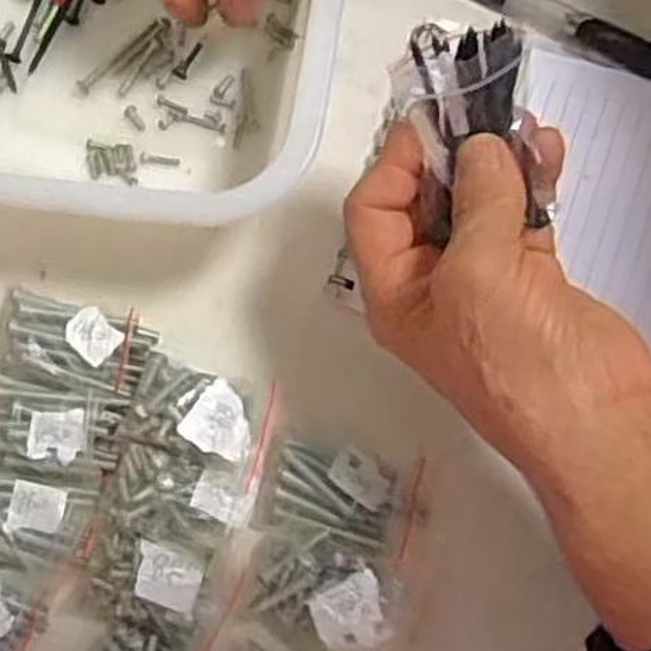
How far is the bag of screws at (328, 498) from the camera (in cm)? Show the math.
Endpoints: (262, 474), (416, 517)
Real size ≈ 6.5 cm
Apparent size = √((416 - 262)² + (517 - 474)²) = 160 px
Focal length ≈ 880 px
Depth = focal length · real size / apparent size = 880 · 6.5 / 160 = 35.8 cm
